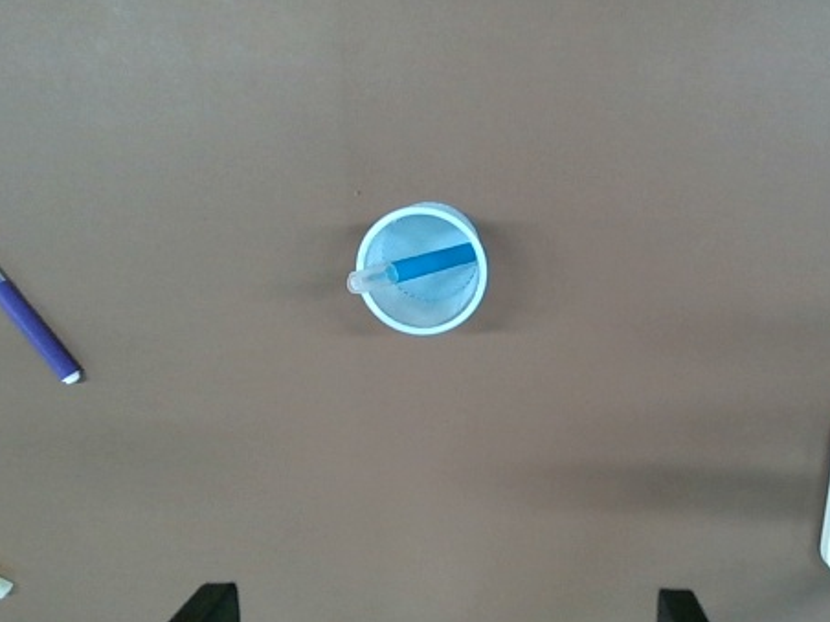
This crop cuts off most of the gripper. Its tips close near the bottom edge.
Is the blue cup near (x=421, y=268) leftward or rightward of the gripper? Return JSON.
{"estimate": "left"}
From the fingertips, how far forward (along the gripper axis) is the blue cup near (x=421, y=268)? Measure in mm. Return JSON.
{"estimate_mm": 374}
